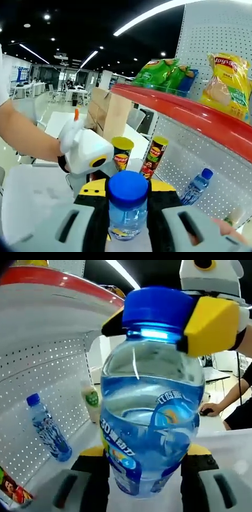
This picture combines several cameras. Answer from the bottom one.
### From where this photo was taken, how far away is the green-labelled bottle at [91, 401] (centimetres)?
41.3

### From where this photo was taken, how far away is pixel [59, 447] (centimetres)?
25.6

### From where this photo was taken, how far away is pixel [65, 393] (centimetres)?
41.5

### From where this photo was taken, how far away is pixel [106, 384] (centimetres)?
6.5

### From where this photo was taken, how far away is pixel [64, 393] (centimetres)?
40.8

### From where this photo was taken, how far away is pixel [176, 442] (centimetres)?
5.4

